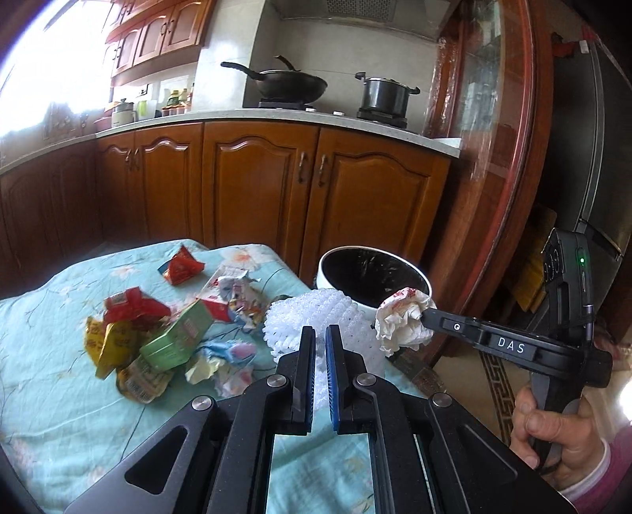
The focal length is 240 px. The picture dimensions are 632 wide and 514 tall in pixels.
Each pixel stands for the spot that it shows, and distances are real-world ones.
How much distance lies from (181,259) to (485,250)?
83.0cm

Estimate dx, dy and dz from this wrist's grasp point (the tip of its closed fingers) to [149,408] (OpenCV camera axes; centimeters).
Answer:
(-18.1, 11.1, 5.6)

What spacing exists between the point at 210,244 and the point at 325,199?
1.843ft

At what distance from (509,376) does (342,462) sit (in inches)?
49.15

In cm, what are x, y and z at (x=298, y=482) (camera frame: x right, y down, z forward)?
(-2.0, 18.9, 16.1)

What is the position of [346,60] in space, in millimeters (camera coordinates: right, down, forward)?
(144, -1161, 994)

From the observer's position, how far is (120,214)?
40.60 inches

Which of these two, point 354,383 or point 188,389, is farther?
point 188,389

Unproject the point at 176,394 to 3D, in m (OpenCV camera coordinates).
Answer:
(-0.156, 0.133, 0.212)

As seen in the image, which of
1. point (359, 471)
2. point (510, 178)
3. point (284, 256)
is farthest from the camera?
point (284, 256)

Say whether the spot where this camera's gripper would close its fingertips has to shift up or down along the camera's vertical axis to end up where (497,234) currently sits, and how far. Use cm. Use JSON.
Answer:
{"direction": "up", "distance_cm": 14.8}

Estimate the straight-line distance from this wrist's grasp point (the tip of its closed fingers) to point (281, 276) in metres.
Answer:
0.31

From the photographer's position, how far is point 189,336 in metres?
0.21

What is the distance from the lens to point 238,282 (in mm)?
307

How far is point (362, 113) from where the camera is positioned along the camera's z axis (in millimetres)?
882

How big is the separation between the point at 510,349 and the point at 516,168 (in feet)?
2.22

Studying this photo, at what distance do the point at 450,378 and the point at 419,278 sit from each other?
72.1cm

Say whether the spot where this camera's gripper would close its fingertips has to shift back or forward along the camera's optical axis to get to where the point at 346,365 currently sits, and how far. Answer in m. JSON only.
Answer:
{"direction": "back", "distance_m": 0.042}

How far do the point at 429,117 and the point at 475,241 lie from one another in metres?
0.78

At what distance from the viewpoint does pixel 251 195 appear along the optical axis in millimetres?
913

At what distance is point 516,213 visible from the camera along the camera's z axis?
1.887ft

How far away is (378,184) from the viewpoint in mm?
832

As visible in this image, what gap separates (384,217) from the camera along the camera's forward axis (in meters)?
0.89

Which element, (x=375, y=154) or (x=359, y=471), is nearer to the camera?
(x=359, y=471)

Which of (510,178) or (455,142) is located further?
(455,142)

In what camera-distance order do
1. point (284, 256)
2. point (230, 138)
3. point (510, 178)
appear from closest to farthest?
point (510, 178), point (230, 138), point (284, 256)

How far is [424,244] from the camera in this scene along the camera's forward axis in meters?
0.93
